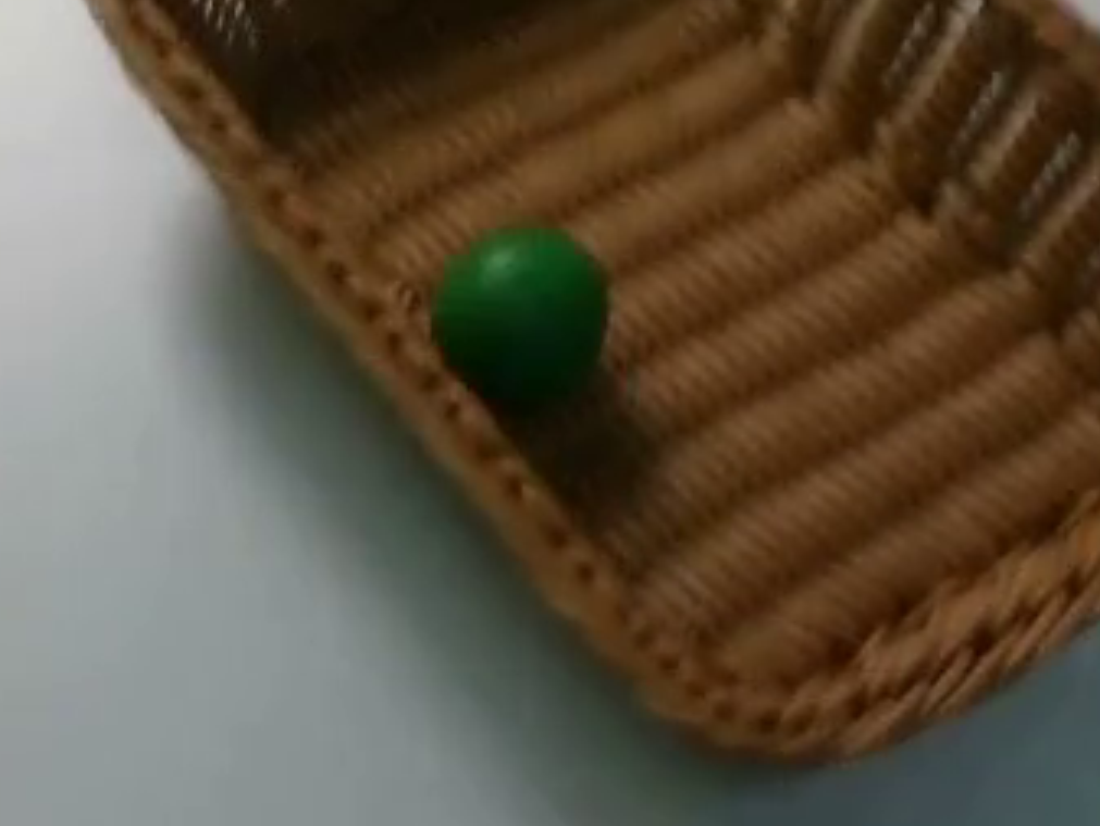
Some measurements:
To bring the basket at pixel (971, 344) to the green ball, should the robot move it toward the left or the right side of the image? left
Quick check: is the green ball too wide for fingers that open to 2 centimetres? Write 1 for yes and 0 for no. 1
